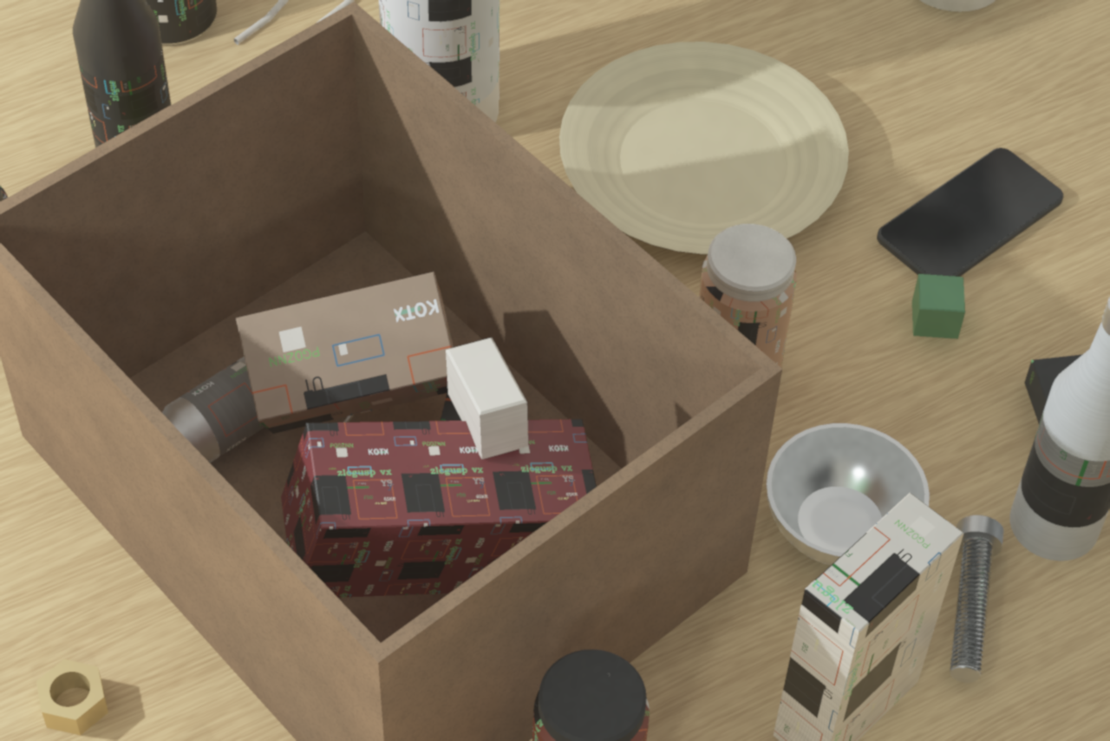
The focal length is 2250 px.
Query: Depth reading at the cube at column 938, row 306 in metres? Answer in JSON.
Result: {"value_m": 1.58}
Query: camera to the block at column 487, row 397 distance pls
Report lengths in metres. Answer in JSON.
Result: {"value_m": 1.31}
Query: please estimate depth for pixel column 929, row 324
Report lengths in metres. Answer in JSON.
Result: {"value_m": 1.59}
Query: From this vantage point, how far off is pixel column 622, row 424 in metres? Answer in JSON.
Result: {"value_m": 1.49}
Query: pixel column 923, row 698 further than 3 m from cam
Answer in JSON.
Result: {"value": false}
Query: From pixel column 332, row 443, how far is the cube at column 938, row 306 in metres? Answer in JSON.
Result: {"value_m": 0.49}
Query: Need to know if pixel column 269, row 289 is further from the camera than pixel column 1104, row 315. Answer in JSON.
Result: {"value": true}
